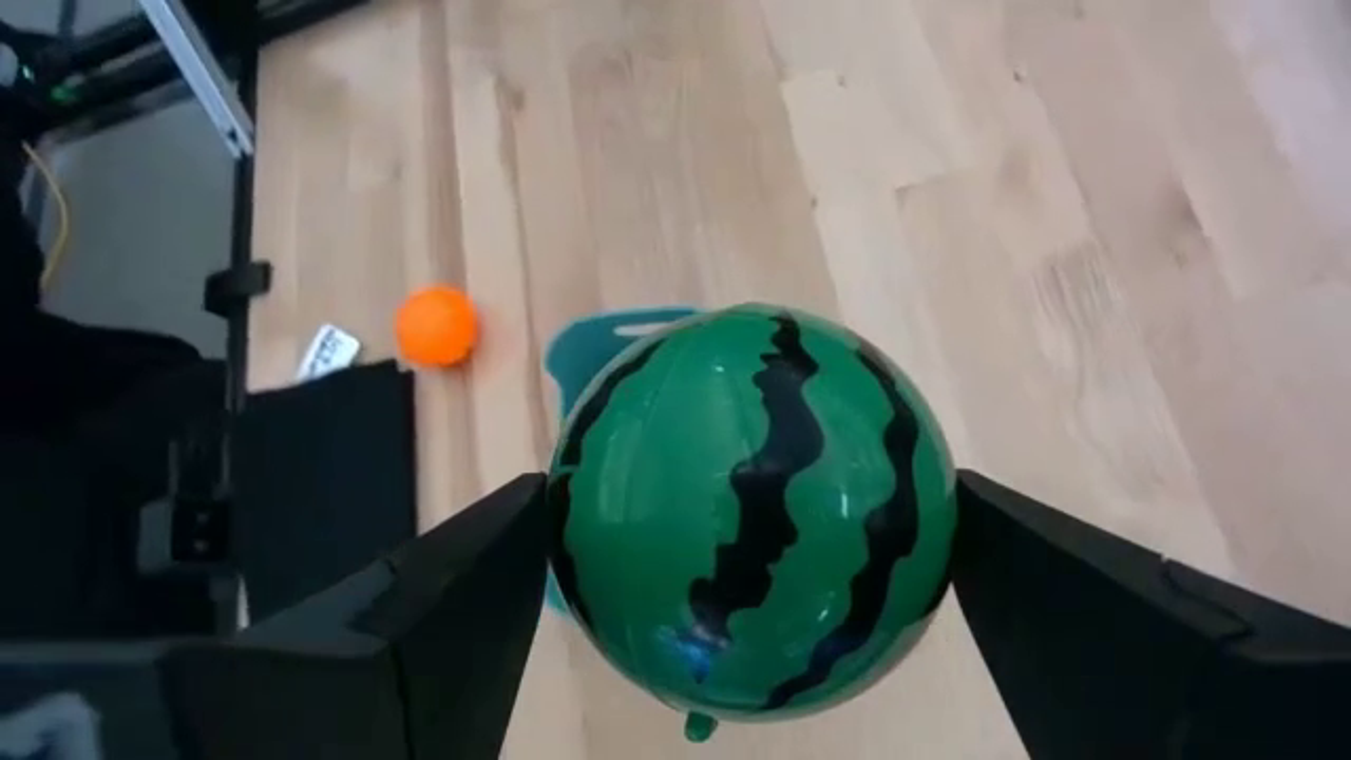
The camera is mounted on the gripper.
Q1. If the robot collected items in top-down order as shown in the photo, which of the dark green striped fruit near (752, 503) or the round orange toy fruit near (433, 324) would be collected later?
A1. The dark green striped fruit

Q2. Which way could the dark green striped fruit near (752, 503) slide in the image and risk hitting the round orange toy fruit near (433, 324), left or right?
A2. Left

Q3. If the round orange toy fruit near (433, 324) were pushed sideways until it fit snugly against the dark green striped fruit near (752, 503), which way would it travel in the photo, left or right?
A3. Right

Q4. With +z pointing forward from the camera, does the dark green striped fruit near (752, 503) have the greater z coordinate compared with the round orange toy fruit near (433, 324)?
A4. No

